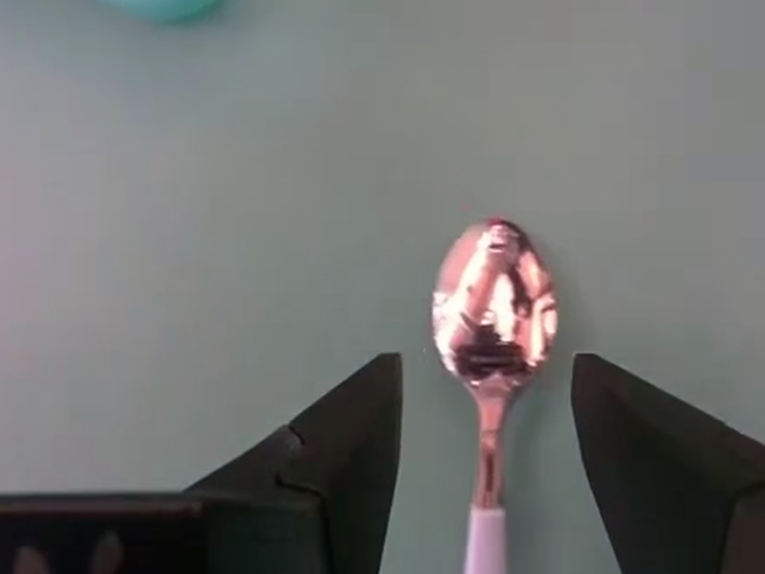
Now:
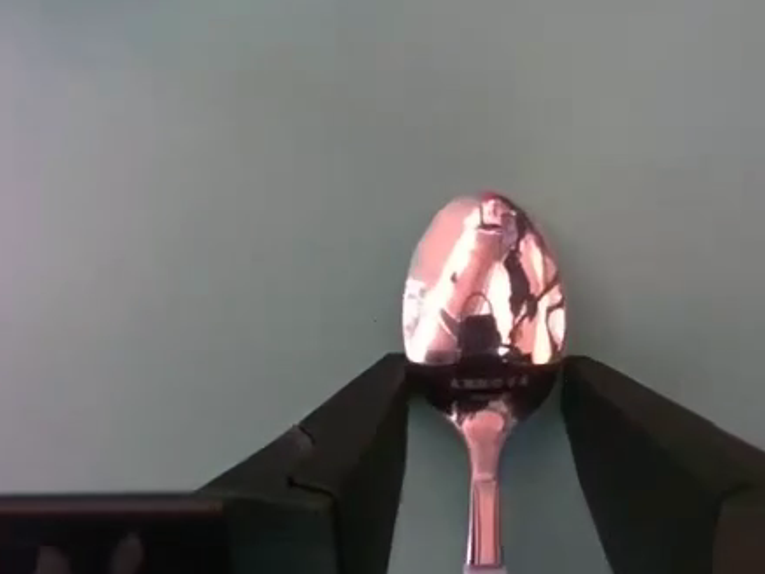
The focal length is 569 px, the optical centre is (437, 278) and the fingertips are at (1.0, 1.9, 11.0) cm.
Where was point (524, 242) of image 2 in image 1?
[523, 257]
